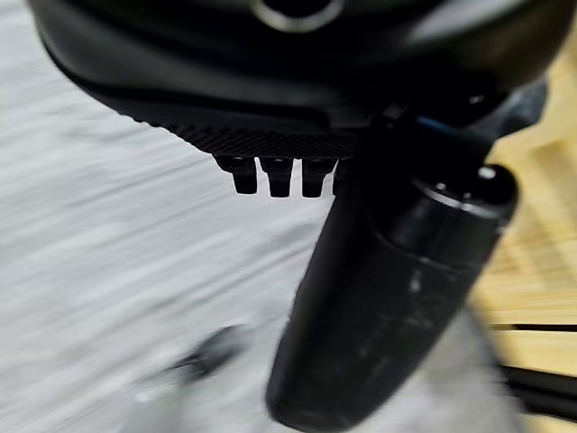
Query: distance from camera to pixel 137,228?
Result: 62.5cm
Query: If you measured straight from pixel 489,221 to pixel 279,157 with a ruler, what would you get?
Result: 6.7cm
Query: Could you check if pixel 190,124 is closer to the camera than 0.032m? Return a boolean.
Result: False
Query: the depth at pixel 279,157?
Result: 9.6cm
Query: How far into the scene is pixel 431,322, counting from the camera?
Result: 6.1cm
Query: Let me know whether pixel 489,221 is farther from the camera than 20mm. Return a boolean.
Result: True
